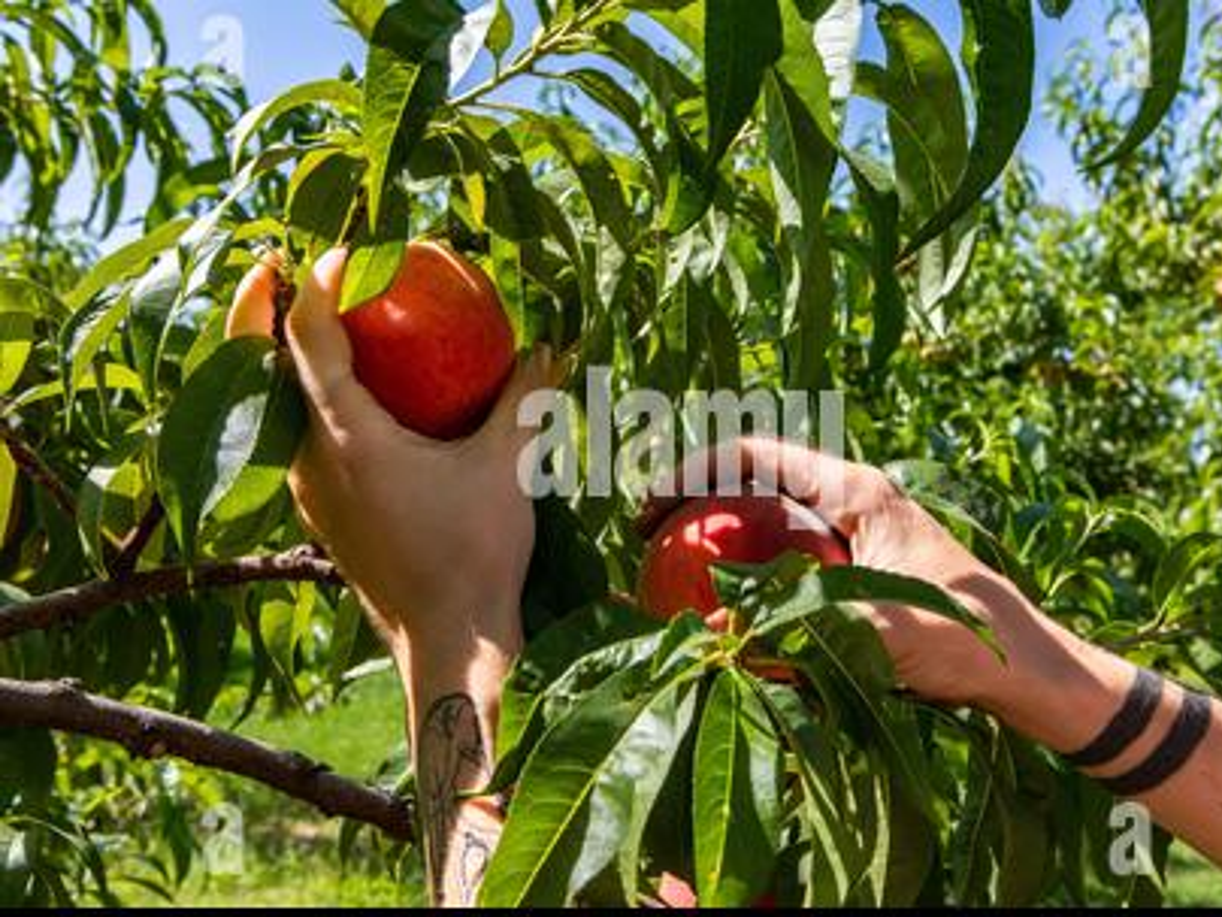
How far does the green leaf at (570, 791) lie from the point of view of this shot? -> 1.10 m from the camera.
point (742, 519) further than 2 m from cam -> no
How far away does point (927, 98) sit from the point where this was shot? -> Approximately 1.22 m.
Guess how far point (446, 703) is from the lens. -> 1.30 m, roughly.
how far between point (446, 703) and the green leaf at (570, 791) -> Approximately 0.22 m.
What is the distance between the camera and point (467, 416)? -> Point (467, 416) sits about 1.34 m away.
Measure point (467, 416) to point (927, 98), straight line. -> Close to 0.29 m.
